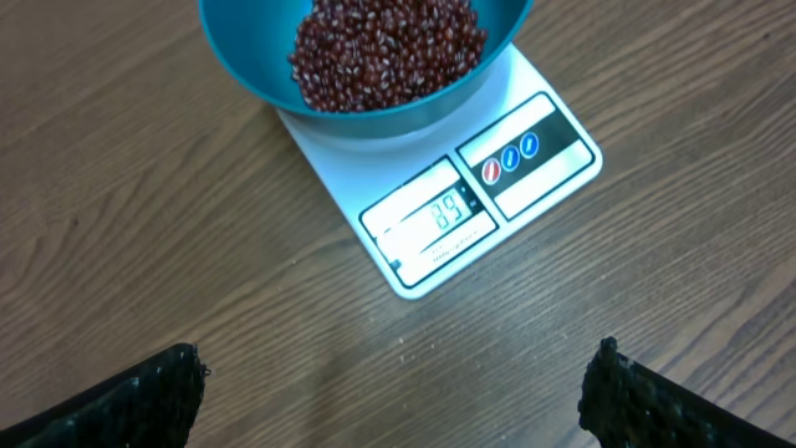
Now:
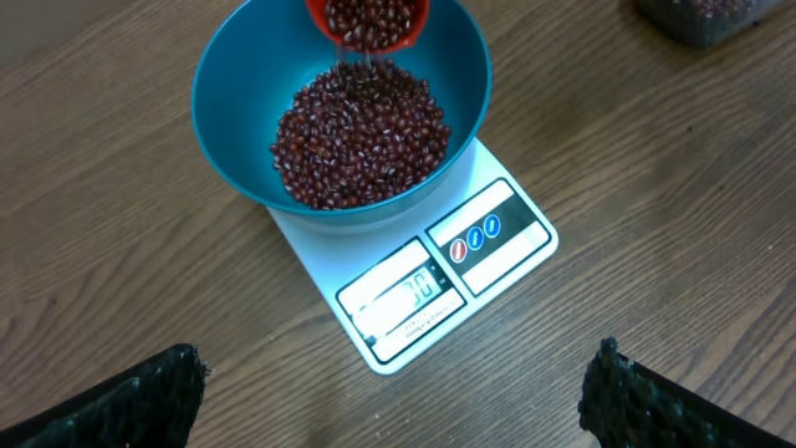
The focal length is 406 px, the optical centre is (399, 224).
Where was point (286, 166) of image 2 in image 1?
[306, 76]
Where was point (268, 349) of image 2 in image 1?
[289, 272]
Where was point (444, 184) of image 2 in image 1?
[479, 96]
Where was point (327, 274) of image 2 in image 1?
[350, 194]
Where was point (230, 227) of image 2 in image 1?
[248, 148]
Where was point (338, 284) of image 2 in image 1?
[362, 205]
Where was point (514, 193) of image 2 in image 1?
[555, 109]
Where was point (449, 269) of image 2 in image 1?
[481, 191]
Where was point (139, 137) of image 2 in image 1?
[150, 54]
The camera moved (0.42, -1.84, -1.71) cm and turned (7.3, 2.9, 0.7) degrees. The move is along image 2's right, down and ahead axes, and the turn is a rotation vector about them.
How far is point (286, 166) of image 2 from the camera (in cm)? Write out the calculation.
Match in image 1: (306, 76)
Lens distortion: small
Corrected for the turn = (306, 76) rotated by (-7.3, -2.9, -0.7) degrees = (286, 132)
Disparity in y = 132 − 166 = -34 px
Pixels from centre = 132 − 224 = -92 px
Depth = (focal length × move down − pixels from centre × move ahead) / disparity = (406 × (-1.84) − (-92) × (-1.71)) / (-34) = (-747.04 − 157.32) / (-34) = -904.36 / (-34) = 26.6 cm
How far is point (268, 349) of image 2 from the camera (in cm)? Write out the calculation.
Match in image 1: (289, 272)
Lens distortion: small
Corrected for the turn = (289, 272) rotated by (-7.3, -2.9, -0.7) degrees = (265, 328)
Disparity in y = 328 − 349 = -21 px
Pixels from centre = 328 − 224 = 104 px
Depth = (focal length × move down − pixels from centre × move ahead) / disparity = (406 × (-1.84) − 104 × (-1.71)) / (-21) = (-747.04 − (-177.84)) / (-21) = -569.2 / (-21) = 27.1 cm
